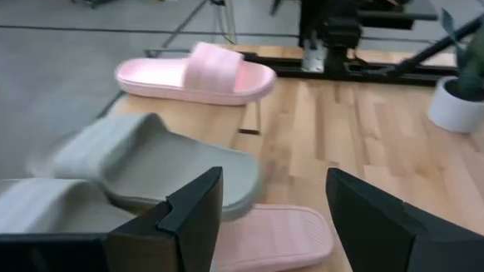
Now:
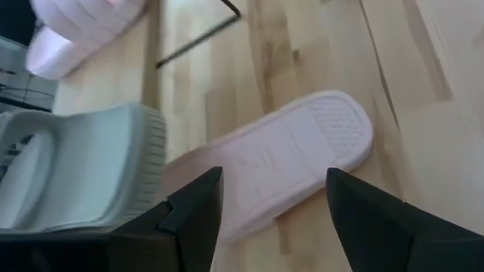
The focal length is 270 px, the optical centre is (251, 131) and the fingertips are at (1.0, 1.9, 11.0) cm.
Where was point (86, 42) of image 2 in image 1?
[187, 94]
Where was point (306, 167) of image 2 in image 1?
[291, 248]
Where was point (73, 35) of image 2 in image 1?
[189, 87]
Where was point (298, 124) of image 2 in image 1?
[292, 219]
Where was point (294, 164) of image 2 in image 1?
[284, 243]
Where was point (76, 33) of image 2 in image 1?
[191, 87]
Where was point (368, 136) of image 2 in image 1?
[330, 246]
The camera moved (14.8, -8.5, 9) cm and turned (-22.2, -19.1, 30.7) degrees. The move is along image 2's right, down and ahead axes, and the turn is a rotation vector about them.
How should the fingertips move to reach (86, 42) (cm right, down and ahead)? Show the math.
In image 1: (187, 94)
Lens distortion: small
With the camera's turn undone = (187, 94) rotated by (22.2, 19.1, -30.7) degrees = (233, 2)
Parallax in x = 233 - 86 = 147 px
Pixels from centre = 233 - 251 = -18 px
Depth = (focal length * move right - pixels from centre * move ahead) / parallax = (270 * 14.8 - (-18) * 9) / 147 = (3996 - (-162)) / 147 = 4158 / 147 = 28.3 cm
Right of the camera = (x - centre x) * depth / focal length = (86 - 251) * 28.3 / 270 = -17.3 cm
Down from the camera = (y - centre y) * depth / focal length = (42 - 131) * 28.3 / 270 = -9.3 cm
Offset = (right, down, depth) - fingertips = (-17.3, -9.3, 28.3) - (1.0, 1.9, 11.0) = (-18.3, -11.2, 17.3) cm
Would the fingertips close on that exact spot? no
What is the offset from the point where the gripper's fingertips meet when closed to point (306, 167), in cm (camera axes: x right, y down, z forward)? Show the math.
In image 1: (291, 248)
Lens distortion: small
With the camera's turn undone = (291, 248) rotated by (22.2, 19.1, -30.7) degrees = (414, 85)
Parallax in x = 414 - 306 = 108 px
Pixels from centre = 414 - 251 = 163 px
Depth = (focal length * move right - pixels from centre * move ahead) / parallax = (270 * 14.8 - 163 * 9) / 108 = (3996 - 1467) / 108 = 2529 / 108 = 23.4 cm
Right of the camera = (x - centre x) * depth / focal length = (306 - 251) * 23.4 / 270 = 4.8 cm
Down from the camera = (y - centre y) * depth / focal length = (167 - 131) * 23.4 / 270 = 3.1 cm
Offset = (right, down, depth) - fingertips = (4.8, 3.1, 23.4) - (1.0, 1.9, 11.0) = (3.8, 1.2, 12.4) cm
Would the fingertips close on that exact spot? no
